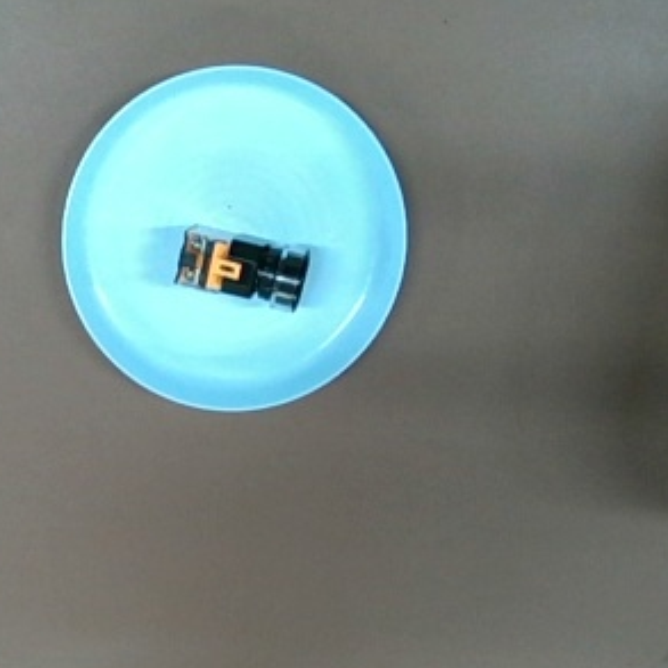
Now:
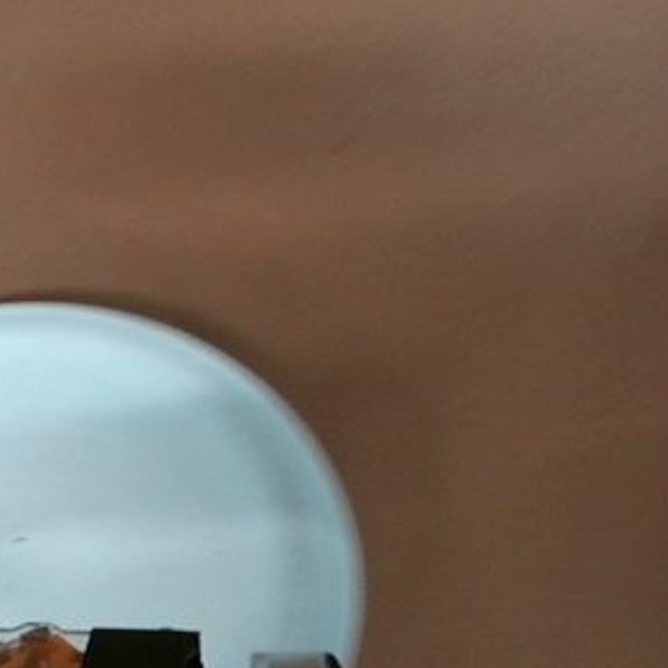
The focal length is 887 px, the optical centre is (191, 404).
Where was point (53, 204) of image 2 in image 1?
[278, 22]
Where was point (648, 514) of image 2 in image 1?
[590, 266]
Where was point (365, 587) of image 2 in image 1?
[412, 278]
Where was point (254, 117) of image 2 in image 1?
out of view
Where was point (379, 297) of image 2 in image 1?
[444, 102]
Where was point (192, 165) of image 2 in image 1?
[353, 12]
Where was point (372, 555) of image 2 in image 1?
[418, 258]
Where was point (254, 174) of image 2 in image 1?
[385, 21]
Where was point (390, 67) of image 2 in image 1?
out of view
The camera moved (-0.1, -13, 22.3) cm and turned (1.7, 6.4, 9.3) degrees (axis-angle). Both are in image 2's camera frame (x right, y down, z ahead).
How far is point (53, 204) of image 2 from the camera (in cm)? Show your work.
In image 1: (278, 22)
Lens distortion: small
Without the rotation = (278, 22) rotated by (-1.7, -6.4, -9.3) degrees = (119, 52)
Disparity in y = 52 - 204 = -152 px
Pixels from centre = 52 - 404 = -352 px
Depth = (focal length * move down - pixels from centre * move ahead) / disparity = (887 * (-13) - (-352) * 22.3) / (-152) = (-11531 - (-7849.6)) / (-152) = -3681.4 / (-152) = 24.2 cm
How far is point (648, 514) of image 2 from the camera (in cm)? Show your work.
In image 1: (590, 266)
Lens distortion: small
Without the rotation = (590, 266) rotated by (-1.7, -6.4, -9.3) degrees = (451, 246)
Disparity in y = 246 - 514 = -268 px
Pixels from centre = 246 - 404 = -158 px
Depth = (focal length * move down - pixels from centre * move ahead) / disparity = (887 * (-13) - (-158) * 22.3) / (-268) = (-11531 - (-3523.4)) / (-268) = -8007.6 / (-268) = 29.9 cm
